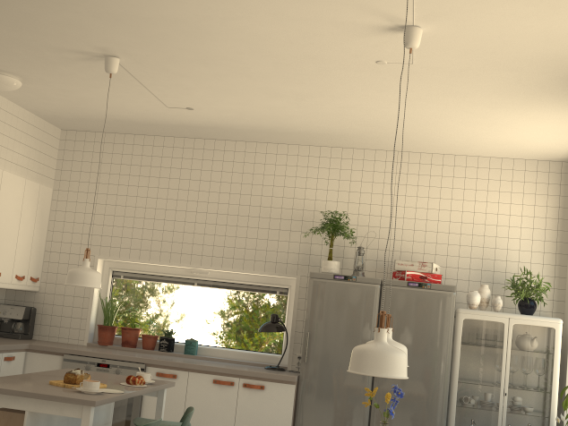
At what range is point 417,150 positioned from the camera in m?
6.82

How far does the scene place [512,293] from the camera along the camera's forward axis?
631 centimetres

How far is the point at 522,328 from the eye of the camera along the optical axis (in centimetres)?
611

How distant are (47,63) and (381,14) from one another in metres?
2.47

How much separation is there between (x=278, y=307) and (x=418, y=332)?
1415mm

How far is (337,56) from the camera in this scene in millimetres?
4575

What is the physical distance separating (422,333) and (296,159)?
1.91 meters

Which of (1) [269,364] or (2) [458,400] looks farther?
(1) [269,364]

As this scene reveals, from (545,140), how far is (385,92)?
1.55 meters

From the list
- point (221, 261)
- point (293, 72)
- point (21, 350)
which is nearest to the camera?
point (293, 72)

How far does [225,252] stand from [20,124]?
2.07 metres

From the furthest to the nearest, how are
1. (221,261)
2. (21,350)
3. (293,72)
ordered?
(221,261), (21,350), (293,72)

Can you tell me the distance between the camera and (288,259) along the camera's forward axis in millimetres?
6922

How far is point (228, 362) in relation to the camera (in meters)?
6.87

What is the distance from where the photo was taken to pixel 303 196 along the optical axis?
22.9ft

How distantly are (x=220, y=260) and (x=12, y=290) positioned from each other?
1999 mm

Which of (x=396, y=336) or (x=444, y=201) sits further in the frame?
(x=444, y=201)

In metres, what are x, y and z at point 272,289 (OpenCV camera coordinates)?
(-0.10, 0.68, 7.08)

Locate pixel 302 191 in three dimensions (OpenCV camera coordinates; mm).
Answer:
(160, -184, 6984)

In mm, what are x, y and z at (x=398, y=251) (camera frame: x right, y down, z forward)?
(969, 332, 6786)

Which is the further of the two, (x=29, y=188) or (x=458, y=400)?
(x=29, y=188)

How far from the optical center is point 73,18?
14.3 feet

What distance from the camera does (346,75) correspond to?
16.1 feet
